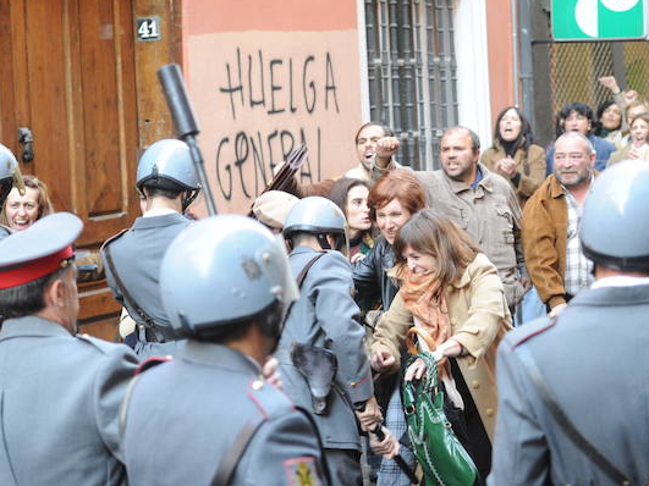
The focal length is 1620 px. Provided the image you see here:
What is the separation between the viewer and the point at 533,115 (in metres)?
15.3

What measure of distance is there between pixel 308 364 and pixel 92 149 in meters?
4.56

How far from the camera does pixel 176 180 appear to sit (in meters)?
6.41

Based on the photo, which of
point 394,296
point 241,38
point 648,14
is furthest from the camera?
point 648,14

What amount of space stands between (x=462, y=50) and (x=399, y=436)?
8.14 meters

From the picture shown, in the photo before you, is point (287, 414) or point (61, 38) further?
point (61, 38)

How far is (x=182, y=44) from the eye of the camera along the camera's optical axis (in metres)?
10.4

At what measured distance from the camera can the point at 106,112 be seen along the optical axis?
407 inches

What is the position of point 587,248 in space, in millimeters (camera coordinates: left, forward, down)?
(-619, 3791, 13)

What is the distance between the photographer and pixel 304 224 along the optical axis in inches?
241

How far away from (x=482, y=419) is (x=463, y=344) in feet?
1.30

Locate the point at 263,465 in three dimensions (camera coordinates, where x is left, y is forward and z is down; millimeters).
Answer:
(126, 3343, 460)

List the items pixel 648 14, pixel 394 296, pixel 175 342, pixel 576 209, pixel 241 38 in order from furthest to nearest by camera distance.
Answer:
pixel 648 14, pixel 241 38, pixel 576 209, pixel 394 296, pixel 175 342

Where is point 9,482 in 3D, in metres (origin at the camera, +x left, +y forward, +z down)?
(0.76, 3.96, 0.58)

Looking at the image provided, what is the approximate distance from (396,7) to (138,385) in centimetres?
1009

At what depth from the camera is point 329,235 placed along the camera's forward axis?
6.18 meters

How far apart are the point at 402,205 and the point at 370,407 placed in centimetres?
107

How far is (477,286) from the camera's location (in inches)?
255

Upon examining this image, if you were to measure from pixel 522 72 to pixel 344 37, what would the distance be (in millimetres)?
3263

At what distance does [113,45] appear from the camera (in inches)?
409

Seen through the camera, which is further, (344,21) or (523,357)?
(344,21)

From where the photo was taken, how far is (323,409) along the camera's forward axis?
604 cm

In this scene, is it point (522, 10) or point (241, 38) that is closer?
point (241, 38)
